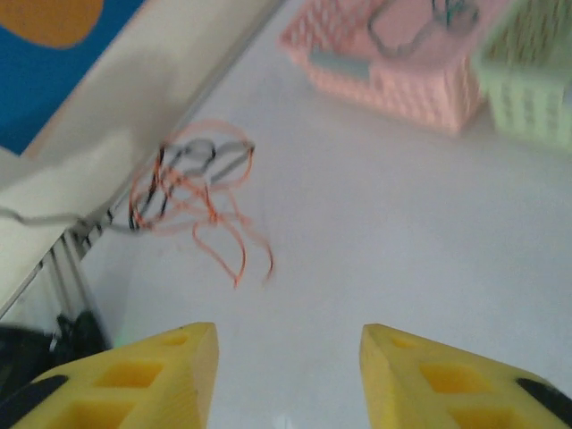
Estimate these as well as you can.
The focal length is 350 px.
Query: To bring the green basket at 541,39 to the pink basket at 427,87, should the robot move it toward the left or the right side of the image?
Result: left
Query: Which vertical direction, in this photo, should the gripper move to close the distance between itself and the green basket at 541,39?
Result: up
Query: After the gripper moves 50 cm in its pointing direction, are the fingertips beyond the point level with the green basket at 541,39?
Result: yes
Query: With this view, which vertical direction should the gripper go to avoid bumping into the pink basket at 427,87?
Result: down
